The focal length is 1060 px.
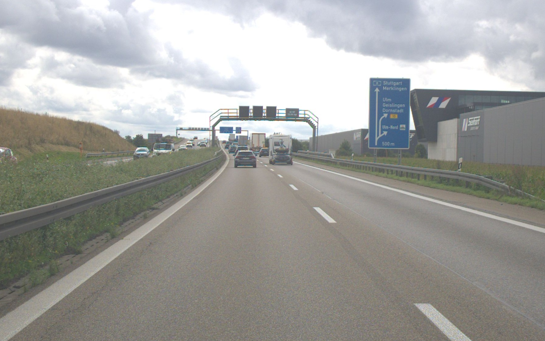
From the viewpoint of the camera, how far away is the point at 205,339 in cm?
860

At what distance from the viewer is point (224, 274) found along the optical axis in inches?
515

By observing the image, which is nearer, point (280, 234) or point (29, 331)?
point (29, 331)

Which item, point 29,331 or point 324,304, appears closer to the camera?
point 29,331

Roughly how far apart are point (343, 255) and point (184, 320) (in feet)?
20.3

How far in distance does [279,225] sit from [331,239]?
3.46 m

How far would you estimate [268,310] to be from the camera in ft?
33.5

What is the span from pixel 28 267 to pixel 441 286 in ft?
16.2

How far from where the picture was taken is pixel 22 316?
9749 mm

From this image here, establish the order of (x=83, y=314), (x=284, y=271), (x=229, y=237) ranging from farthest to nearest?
1. (x=229, y=237)
2. (x=284, y=271)
3. (x=83, y=314)

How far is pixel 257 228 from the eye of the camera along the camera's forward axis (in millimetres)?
20385

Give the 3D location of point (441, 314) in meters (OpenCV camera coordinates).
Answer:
(1.59, 1.35, 9.96)

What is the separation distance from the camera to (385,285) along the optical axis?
40.2ft

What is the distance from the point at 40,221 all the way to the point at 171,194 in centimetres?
1880

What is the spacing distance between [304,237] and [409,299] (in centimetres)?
771

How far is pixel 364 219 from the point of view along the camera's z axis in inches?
936

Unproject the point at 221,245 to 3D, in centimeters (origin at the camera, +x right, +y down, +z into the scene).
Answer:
(-82, 121, 1707)

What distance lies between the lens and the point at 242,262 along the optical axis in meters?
14.4

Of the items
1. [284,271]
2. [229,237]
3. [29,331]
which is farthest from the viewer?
[229,237]

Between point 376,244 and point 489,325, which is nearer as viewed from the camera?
point 489,325

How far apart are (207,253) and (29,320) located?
6.28 meters

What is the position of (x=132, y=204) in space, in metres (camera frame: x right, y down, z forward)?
(-3.00, 0.72, 22.57)

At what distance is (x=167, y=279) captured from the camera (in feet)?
41.2
